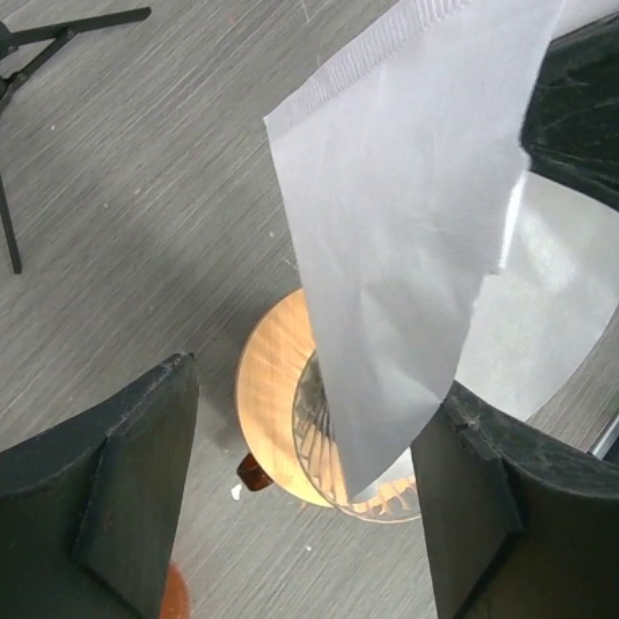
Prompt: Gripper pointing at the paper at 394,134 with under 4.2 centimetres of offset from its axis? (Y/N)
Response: N

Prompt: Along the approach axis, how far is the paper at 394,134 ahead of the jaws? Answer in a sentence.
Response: Along the gripper's pointing direction, the paper at 394,134 lies ahead of the fingertips by 13 millimetres.

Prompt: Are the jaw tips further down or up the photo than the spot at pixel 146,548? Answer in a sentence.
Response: In the photo, the jaw tips appear further up.

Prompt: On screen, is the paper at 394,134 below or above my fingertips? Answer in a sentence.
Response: The paper at 394,134 appears above the fingertips in the photo.

